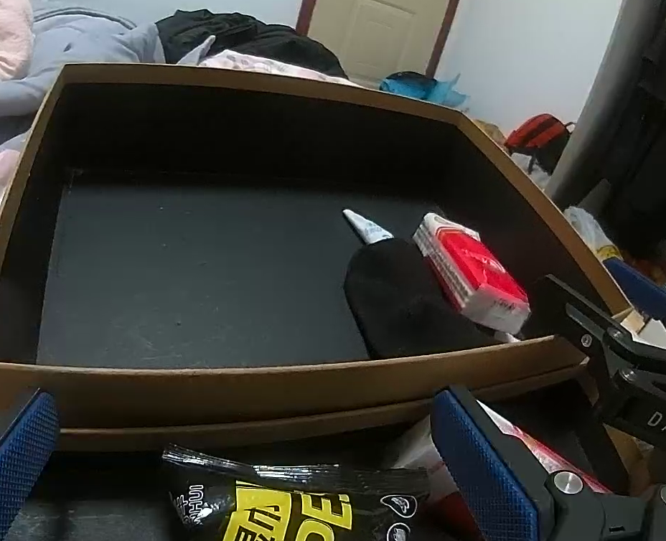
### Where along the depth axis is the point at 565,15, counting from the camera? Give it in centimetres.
168.2 centimetres

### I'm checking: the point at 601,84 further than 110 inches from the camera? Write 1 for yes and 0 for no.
0

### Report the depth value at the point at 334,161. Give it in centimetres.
37.4 centimetres

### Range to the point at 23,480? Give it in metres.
0.079 metres

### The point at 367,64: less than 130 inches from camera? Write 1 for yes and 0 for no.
1

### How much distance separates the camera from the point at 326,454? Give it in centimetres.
19.2 centimetres

